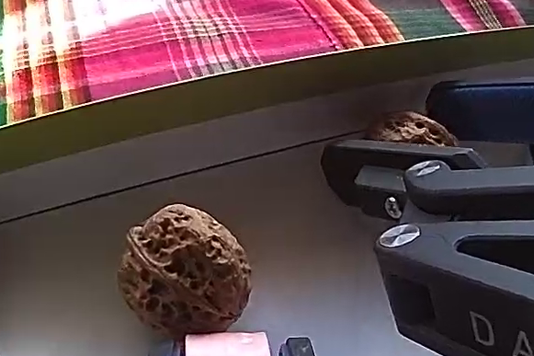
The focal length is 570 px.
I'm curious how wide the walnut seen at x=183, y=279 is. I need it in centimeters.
3.0 cm.
